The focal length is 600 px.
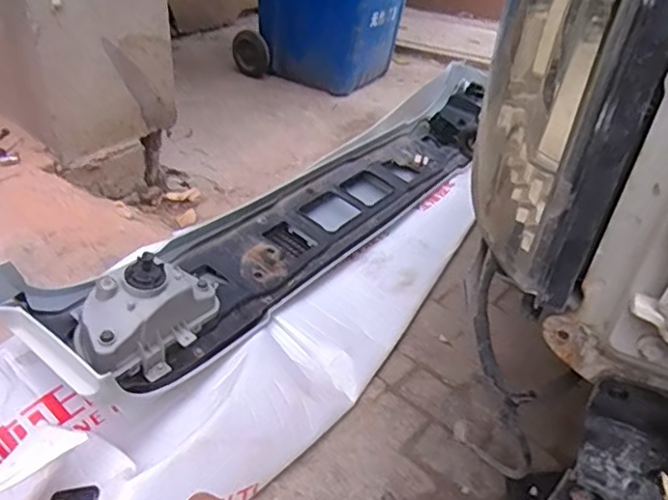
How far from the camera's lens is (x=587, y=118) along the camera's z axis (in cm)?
31.7

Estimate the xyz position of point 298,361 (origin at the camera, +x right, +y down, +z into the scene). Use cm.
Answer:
(-7.0, 21.7, 116.7)

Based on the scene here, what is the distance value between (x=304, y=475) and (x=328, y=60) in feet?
5.434

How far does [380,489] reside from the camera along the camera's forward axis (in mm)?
1027

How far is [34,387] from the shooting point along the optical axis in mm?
977

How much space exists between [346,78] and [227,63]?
617mm

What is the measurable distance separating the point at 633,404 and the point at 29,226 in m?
1.193

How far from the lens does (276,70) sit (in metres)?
2.427

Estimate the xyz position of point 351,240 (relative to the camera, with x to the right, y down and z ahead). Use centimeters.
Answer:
(4.2, -2.2, 147.2)

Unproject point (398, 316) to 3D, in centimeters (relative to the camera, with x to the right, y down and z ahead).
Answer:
(14.6, 15.0, 136.3)

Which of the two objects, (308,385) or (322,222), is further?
(322,222)

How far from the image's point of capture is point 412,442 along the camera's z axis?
1.103 metres

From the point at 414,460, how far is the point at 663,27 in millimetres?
928

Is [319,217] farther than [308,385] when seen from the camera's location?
Yes

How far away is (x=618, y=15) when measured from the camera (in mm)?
285

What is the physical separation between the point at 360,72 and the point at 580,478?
6.850 feet

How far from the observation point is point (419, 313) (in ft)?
4.541

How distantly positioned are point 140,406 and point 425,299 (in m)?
0.691

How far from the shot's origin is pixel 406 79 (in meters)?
2.617

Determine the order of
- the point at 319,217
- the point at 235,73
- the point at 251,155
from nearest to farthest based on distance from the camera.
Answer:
1. the point at 319,217
2. the point at 251,155
3. the point at 235,73

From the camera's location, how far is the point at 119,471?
868 millimetres

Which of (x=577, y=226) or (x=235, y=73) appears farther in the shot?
(x=235, y=73)

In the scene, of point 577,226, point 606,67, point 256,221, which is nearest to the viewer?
point 606,67
